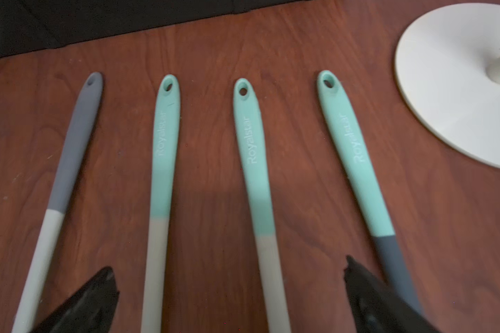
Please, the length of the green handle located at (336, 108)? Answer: 4.5 in
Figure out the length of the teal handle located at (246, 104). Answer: 4.4 in
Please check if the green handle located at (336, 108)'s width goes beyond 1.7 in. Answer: No
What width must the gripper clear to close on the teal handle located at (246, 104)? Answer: 0.7 in
